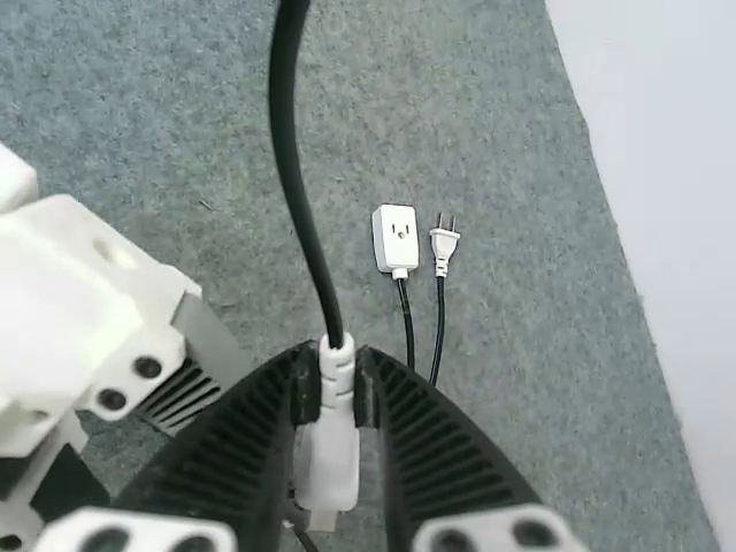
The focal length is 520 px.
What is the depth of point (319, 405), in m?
0.129
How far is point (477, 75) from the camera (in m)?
0.490
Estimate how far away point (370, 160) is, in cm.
41.8
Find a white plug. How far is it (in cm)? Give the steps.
Pixel: (395, 221)
Edges: (392, 205), (399, 277)
Size in the image = √((399 - 392)² + (277 - 205)²) = 72 px
Physical size ≈ 5.6 cm
Distance = focal length · physical size / size in the image = 520 · 5.6 / 72 = 40.4 cm
